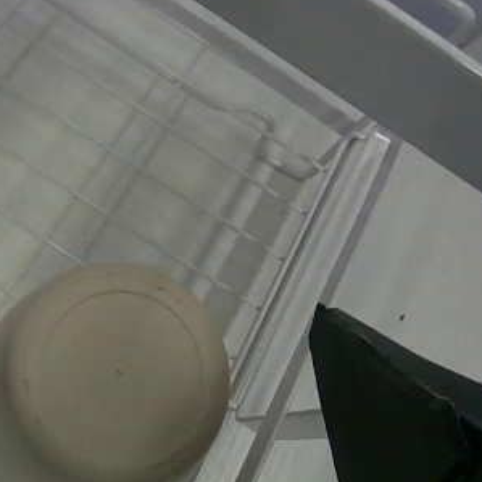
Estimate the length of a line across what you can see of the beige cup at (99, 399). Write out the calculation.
Actual size ≈ 5.8 cm
Opposite edges: (1, 321), (191, 473)
Size in pixels = √((191 − 1)² + (473 − 321)²) = 243 px
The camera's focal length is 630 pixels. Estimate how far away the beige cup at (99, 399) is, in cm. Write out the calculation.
Distance from the camera = focal length × actual size / size in pixels = 630 × 5.8 / 243 = 15.0 cm
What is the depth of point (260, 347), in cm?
31.2
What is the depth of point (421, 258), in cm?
35.6
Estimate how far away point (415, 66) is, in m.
0.073
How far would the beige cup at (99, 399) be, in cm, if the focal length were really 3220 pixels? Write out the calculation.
Distance from the camera = focal length × actual size / size in pixels = 3220 × 5.8 / 243 = 76.9 cm
